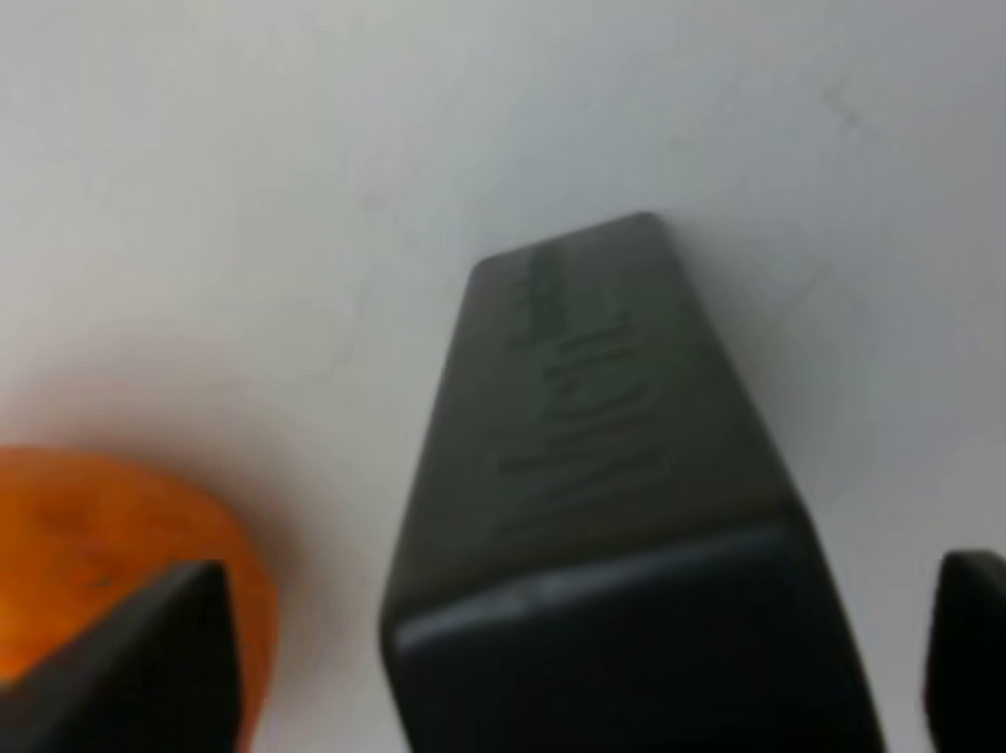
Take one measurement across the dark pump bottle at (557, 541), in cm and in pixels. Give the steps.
True size ≈ 3.2 cm
Opposite edges: (386, 592), (788, 474)
Apparent size = √((788 − 386)² + (592 − 474)²) = 419 px
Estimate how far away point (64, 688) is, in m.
0.085
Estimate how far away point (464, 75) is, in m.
0.159
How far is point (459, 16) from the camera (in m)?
0.156
